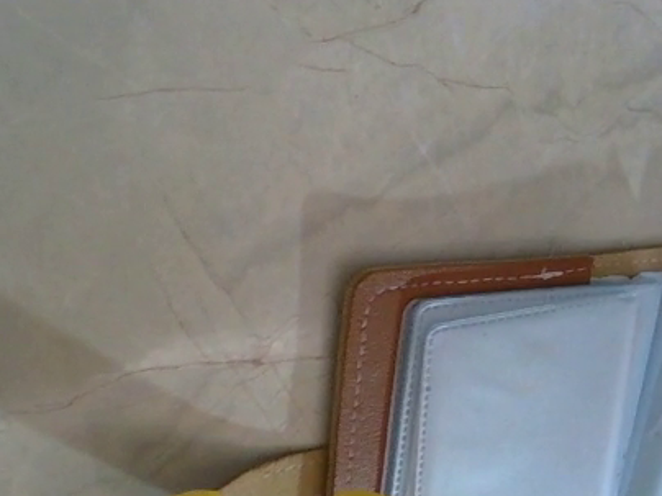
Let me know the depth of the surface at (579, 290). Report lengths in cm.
14.2 cm

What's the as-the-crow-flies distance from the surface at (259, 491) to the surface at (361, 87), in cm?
8.2 cm

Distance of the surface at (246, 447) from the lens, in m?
0.129 m

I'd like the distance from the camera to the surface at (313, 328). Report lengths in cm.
12.7 cm

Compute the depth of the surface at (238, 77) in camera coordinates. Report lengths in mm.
107 mm

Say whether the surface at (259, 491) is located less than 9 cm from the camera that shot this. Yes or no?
no

